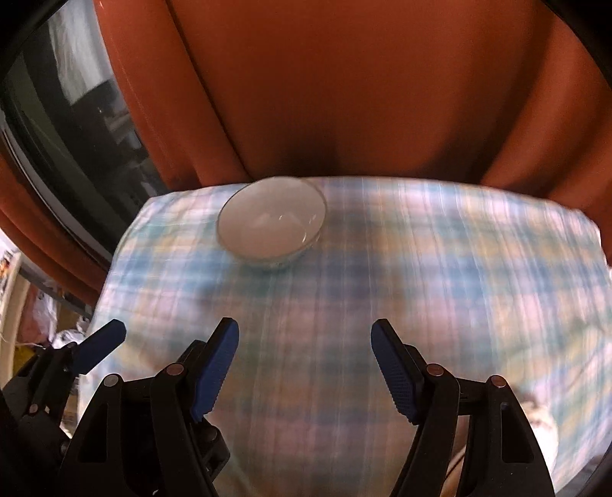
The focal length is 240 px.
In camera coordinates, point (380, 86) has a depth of 224 mm.
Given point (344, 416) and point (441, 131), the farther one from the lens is point (441, 131).
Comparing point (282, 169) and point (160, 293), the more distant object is point (282, 169).
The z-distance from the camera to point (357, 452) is 177 mm.
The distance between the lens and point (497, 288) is 244 mm.
